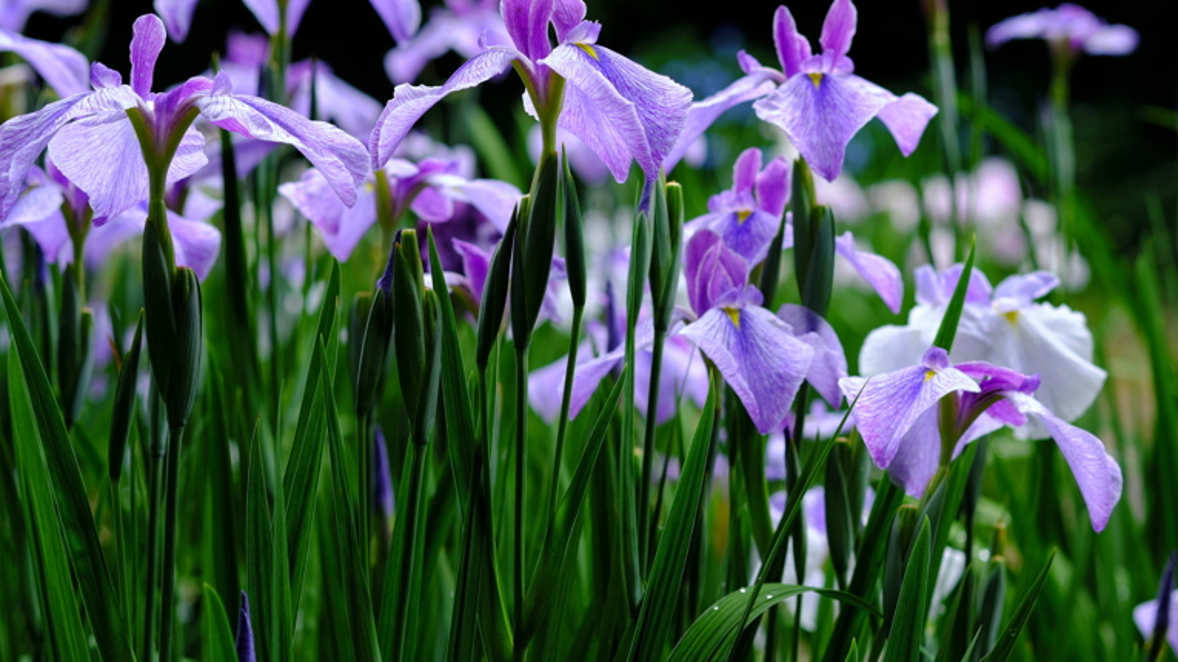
Question: Find the depth of the green seed pod at x=410, y=320. Answer in a sentence.
Answer: The green seed pod at x=410, y=320 appears at a camera distance of 807 mm.

Question: From where this photo was taken, how far away is the veined purple petal at x=296, y=134? Answer in a sentence.
Answer: As far as I can tell, the veined purple petal at x=296, y=134 is 750 mm from the camera.

Question: I want to know how far the purple iris flower at x=558, y=82 is from the camera. Answer in a sentence.
Answer: The z-distance from the camera to the purple iris flower at x=558, y=82 is 794 mm.

Question: Estimate, in the real 3D scene, the distance from the purple iris flower at x=558, y=82 to the green seed pod at x=410, y=320. Answer in a sentence.
Answer: The Euclidean distance from the purple iris flower at x=558, y=82 to the green seed pod at x=410, y=320 measures 119 mm.

Question: what is distance of the surface at x=892, y=414 to the camera
Answer in a sentence.
Answer: In this image, the depth of the surface at x=892, y=414 is roughly 826 mm.

Question: What's the camera depth reading for the surface at x=133, y=163? Answer in a sentence.
Answer: From where the picture was taken, the surface at x=133, y=163 is about 758 mm away.

Question: Could you estimate how far the surface at x=627, y=157 is from the camera? Use a full sentence.
Answer: The distance from the camera to the surface at x=627, y=157 comes out to 765 mm.

Question: From this vantage point, how far off is the surface at x=659, y=116? Tell me briefly.
Answer: The surface at x=659, y=116 sits 767 mm from the camera.

